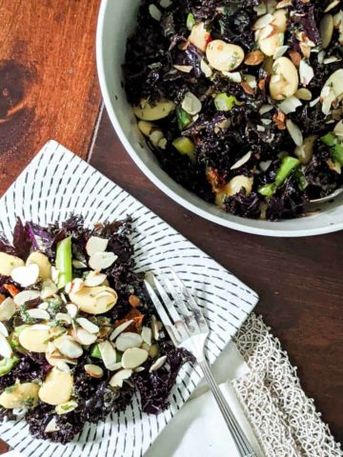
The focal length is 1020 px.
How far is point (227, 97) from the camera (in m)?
0.678
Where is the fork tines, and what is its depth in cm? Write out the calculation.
Location: (176, 307)
Edge pixels: (152, 274), (193, 335)
Apparent size = sqrt((193 - 152)^2 + (335 - 274)^2) = 73 px
Real size: about 5.6 cm
Distance = focal length * real size / apparent size = 1020 * 5.6 / 73 = 78.2 cm
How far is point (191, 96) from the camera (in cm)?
68.6
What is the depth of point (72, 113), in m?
0.787
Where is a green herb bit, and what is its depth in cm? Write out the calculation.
Location: (64, 262)
Edge pixels: (62, 288), (65, 238)
Apparent size = sqrt((65 - 62)^2 + (288 - 238)^2) = 50 px
Real size: about 3.7 cm
Distance = focal length * real size / apparent size = 1020 * 3.7 / 50 = 75.5 cm
